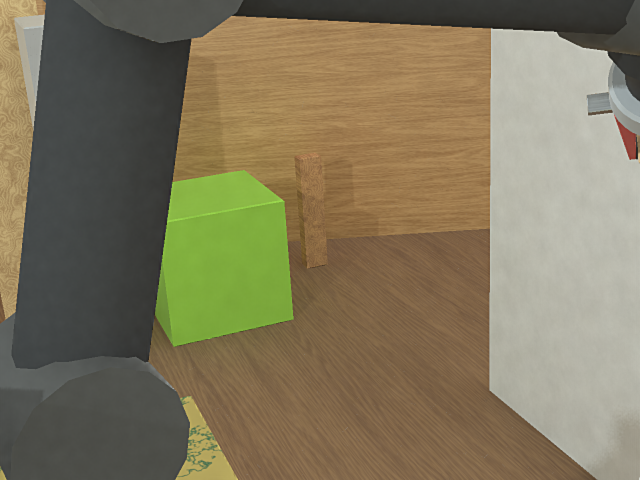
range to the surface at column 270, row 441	2.2 m
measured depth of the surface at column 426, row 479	2.0 m
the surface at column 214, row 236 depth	2.7 m
